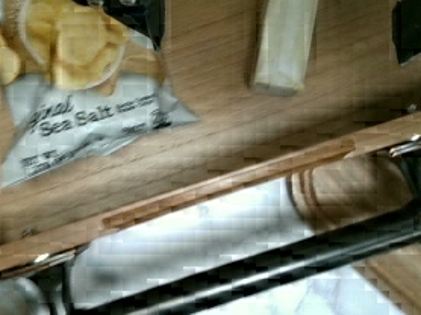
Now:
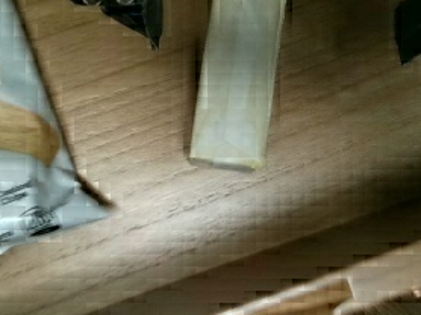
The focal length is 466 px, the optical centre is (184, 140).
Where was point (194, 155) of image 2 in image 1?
[258, 80]
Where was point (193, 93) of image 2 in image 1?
[253, 42]
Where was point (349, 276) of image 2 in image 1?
[353, 137]
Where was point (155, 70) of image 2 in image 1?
[227, 26]
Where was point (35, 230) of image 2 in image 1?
[157, 124]
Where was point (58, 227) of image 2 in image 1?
[169, 124]
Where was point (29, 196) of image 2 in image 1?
[155, 102]
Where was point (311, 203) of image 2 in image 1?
[331, 119]
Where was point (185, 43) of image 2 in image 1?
[248, 7]
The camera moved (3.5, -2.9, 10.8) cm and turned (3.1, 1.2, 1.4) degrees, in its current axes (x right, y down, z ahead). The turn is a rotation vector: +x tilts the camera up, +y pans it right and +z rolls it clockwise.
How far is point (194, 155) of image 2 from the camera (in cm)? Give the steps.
In image 1: (258, 80)
Lens distortion: small
Corrected for the turn = (258, 80) rotated by (-3.1, -1.2, -1.4) degrees = (246, 104)
Disparity in x = 246 - 194 = 52 px
Pixels from centre = 246 - 184 = 62 px
Depth = (focal length * move right - pixels from centre * move ahead) / disparity = (466 * 3.5 - 62 * 10.8) / 52 = (1631 - 669.6) / 52 = 961.4 / 52 = 18.5 cm
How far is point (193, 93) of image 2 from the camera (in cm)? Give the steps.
In image 1: (253, 42)
Lens distortion: small
Corrected for the turn = (253, 42) rotated by (-3.1, -1.2, -1.4) degrees = (240, 67)
Disparity in x = 240 - 193 = 47 px
Pixels from centre = 240 - 184 = 56 px
Depth = (focal length * move right - pixels from centre * move ahead) / disparity = (466 * 3.5 - 56 * 10.8) / 47 = (1631 - 604.8) / 47 = 1026.2 / 47 = 21.8 cm
